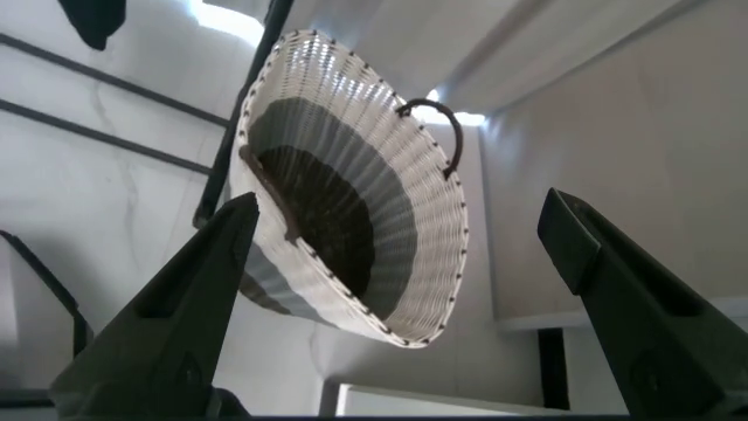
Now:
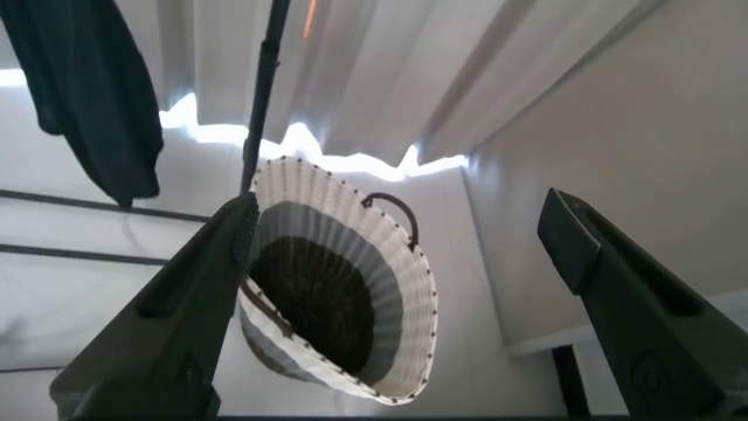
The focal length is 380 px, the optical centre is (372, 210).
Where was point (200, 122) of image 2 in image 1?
[206, 1]
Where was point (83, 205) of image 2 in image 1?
[45, 56]
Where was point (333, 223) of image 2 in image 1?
[351, 137]
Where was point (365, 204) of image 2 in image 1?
[401, 112]
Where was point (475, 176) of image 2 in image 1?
[493, 140]
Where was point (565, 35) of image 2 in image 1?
out of view
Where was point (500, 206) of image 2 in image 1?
[517, 174]
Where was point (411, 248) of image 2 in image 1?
[446, 175]
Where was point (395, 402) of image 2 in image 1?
[407, 345]
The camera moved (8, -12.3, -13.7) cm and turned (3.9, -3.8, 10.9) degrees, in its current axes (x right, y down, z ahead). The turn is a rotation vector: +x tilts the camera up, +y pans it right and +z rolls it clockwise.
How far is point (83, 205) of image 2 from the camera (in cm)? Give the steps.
In image 1: (45, 56)
Lens distortion: small
Corrected for the turn = (45, 56) rotated by (-3.9, 3.8, -10.9) degrees = (73, 150)
Shift in y = 150 − 205 = -55 px
Pixels from centre = 150 − 210 = -60 px
Depth = (focal length × move down − pixels from centre × move ahead) ÷ shift = (380 × (-12.3) − (-60) × (-13.7)) ÷ (-55) = (-4674 − 822) ÷ (-55) = -5496 ÷ (-55) = 99.9 cm
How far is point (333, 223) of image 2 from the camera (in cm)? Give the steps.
In image 1: (351, 137)
Lens distortion: small
Corrected for the turn = (351, 137) rotated by (-3.9, 3.8, -10.9) degrees = (365, 166)
Shift in y = 166 − 223 = -57 px
Pixels from centre = 166 − 210 = -44 px
Depth = (focal length × move down − pixels from centre × move ahead) ÷ shift = (380 × (-12.3) − (-44) × (-13.7)) ÷ (-57) = (-4674 − 602.8) ÷ (-57) = -5276.8 ÷ (-57) = 92.6 cm
